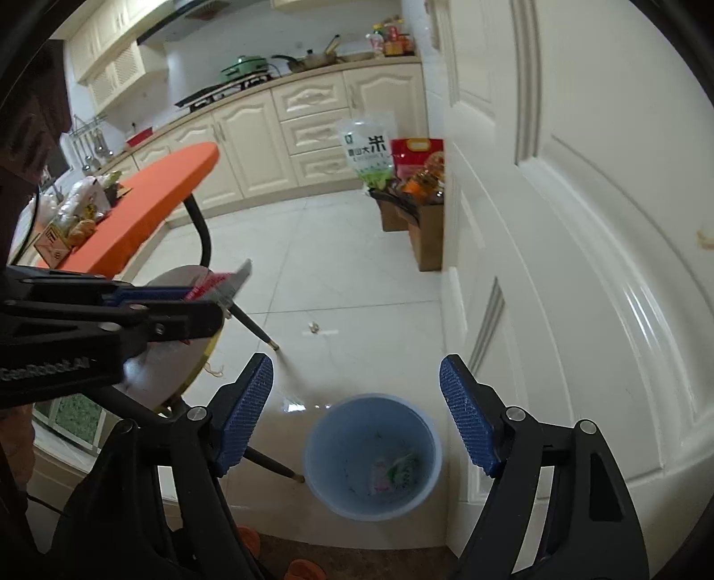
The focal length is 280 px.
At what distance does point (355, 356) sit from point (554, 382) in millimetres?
759

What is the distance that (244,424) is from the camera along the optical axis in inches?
3.25

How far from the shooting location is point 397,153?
1091 mm

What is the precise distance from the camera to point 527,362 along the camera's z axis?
0.657ft

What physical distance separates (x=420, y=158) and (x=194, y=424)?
120.6 centimetres

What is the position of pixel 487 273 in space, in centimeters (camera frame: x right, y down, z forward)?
(18.3, -1.9, 34.8)

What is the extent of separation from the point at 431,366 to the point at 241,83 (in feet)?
6.375

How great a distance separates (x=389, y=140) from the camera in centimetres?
131.8

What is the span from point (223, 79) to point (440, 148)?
4.594 feet

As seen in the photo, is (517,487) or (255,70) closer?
(517,487)

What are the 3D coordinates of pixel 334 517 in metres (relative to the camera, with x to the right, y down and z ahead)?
(-0.051, 0.604, 0.530)

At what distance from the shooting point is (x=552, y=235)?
15.4 cm

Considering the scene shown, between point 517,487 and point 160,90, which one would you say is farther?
point 160,90

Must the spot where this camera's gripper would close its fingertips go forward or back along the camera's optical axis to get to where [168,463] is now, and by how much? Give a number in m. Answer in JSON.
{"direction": "back", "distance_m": 0.071}

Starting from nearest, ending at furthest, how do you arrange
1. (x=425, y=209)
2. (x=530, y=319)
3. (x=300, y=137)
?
(x=530, y=319), (x=425, y=209), (x=300, y=137)

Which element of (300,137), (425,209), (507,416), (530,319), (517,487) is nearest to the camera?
(517,487)

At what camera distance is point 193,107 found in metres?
1.424

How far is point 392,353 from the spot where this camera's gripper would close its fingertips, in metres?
0.761

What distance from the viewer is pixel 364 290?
106.6 cm

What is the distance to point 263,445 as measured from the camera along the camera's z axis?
69.9cm

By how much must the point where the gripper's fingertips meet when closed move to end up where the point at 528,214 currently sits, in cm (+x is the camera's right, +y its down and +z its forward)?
(14.5, -9.7, 6.2)

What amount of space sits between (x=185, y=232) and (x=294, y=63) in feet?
4.723

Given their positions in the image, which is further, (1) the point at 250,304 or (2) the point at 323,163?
(2) the point at 323,163

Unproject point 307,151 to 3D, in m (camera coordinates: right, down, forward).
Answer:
(-0.280, -0.806, 1.481)

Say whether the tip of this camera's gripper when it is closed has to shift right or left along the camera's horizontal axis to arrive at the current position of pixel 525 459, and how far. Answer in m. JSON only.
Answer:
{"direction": "right", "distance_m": 0.047}

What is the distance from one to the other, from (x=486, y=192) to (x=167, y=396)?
52.5cm

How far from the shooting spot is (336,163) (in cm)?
152.4
